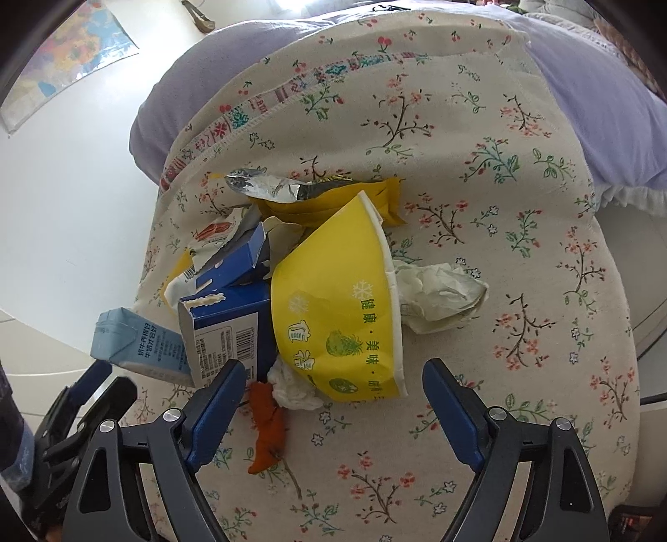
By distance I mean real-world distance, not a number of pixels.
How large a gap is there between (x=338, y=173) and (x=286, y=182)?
40 millimetres

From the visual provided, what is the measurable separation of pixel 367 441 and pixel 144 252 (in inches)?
38.27

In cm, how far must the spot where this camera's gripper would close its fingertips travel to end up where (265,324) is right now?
4.9

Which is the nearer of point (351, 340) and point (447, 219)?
point (351, 340)

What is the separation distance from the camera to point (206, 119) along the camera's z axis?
0.575 ft

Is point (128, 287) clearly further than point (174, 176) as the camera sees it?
Yes

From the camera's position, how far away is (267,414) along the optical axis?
16.2 centimetres

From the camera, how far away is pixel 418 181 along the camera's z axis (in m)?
0.170

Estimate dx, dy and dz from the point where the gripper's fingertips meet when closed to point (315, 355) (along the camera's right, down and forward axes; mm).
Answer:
(-12, -3, 9)

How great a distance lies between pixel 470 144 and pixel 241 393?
215 mm

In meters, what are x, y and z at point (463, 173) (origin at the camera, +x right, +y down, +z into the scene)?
(0.093, -0.086, 0.155)

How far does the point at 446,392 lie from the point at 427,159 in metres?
0.152

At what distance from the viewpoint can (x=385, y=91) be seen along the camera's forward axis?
0.150 metres

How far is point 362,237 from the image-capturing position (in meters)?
0.141

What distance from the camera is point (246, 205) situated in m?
0.223

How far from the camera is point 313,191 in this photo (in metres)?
0.177

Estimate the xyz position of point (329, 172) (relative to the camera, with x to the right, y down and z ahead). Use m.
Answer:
(-0.004, -0.090, 0.178)

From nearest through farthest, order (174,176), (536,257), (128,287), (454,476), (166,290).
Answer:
(454,476), (536,257), (166,290), (174,176), (128,287)

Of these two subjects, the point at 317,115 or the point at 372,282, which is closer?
the point at 372,282

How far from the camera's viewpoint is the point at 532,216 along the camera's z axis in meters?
0.170

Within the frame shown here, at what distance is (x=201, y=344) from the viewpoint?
0.121 metres

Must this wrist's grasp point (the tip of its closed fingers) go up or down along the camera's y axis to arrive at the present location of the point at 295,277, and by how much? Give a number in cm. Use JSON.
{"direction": "up", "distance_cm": 4.6}

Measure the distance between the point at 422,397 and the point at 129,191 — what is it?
43.48 inches

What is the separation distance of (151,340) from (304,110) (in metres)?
0.199

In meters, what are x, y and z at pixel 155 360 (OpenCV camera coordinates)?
(-0.120, 0.045, 0.136)

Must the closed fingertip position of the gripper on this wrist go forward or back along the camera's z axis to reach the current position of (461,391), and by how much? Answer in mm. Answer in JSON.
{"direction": "back", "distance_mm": 46}

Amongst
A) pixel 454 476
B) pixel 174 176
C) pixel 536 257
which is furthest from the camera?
pixel 174 176
